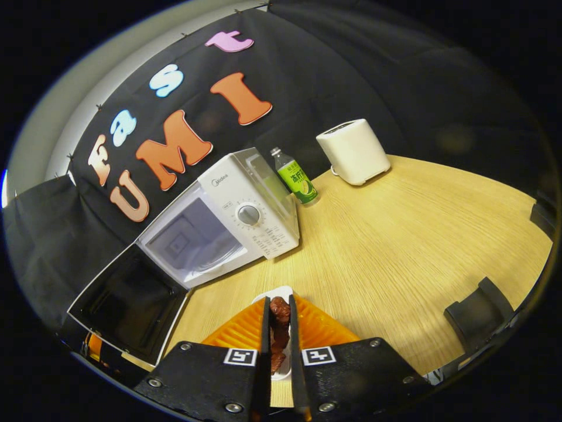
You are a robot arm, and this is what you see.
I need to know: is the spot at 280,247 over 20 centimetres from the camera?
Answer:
Yep.
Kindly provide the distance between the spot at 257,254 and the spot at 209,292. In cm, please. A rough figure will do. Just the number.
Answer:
20
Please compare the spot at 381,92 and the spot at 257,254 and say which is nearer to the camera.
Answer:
spot at 257,254
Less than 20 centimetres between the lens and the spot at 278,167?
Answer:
Nope.
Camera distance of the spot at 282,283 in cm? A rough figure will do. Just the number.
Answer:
32
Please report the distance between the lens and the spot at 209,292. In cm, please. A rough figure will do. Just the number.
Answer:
44
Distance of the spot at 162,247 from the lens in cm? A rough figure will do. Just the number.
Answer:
46
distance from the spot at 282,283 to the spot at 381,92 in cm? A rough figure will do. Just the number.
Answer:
90
